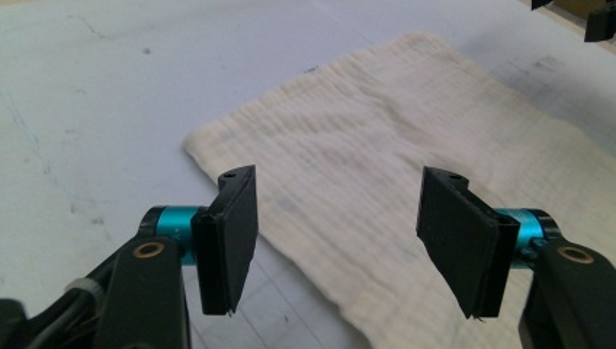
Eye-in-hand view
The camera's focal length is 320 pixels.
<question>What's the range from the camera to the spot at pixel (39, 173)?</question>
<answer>166 millimeters</answer>
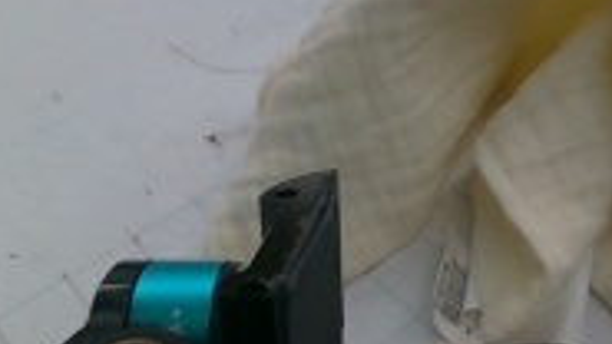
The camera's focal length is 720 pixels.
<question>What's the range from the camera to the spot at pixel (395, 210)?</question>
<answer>186 millimeters</answer>
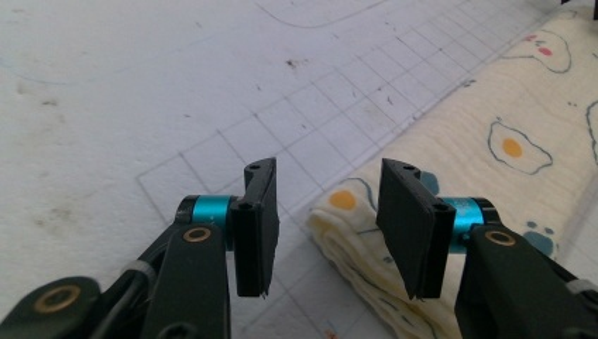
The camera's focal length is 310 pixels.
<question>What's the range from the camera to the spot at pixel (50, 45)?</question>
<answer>147 millimeters</answer>
